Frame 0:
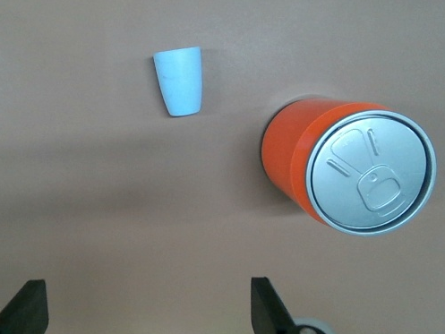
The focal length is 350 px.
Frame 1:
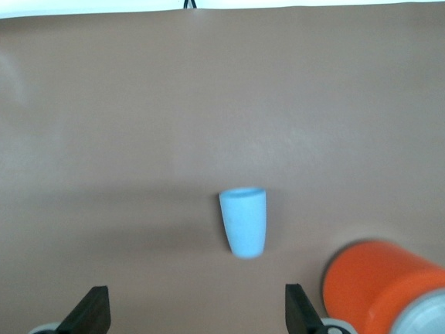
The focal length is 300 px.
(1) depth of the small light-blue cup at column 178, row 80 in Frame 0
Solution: Roughly 553 millimetres
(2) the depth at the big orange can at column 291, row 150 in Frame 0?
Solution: Roughly 485 millimetres
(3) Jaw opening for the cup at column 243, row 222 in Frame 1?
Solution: Roughly 70 millimetres
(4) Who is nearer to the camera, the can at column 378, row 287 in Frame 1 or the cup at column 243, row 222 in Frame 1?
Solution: The can
